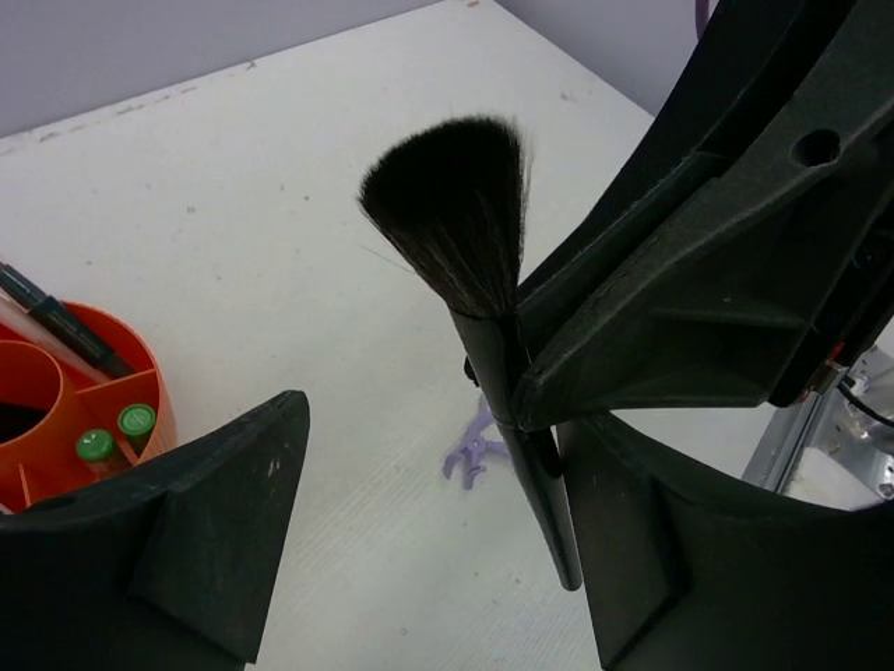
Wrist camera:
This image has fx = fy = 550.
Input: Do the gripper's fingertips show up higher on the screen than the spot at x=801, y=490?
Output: yes
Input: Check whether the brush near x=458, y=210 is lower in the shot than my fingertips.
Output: no
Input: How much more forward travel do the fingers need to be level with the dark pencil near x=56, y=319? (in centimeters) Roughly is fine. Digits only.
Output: 13
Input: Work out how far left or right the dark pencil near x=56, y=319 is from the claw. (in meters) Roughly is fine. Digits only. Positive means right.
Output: -0.23
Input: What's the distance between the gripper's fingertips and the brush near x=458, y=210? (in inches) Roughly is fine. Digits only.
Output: 3
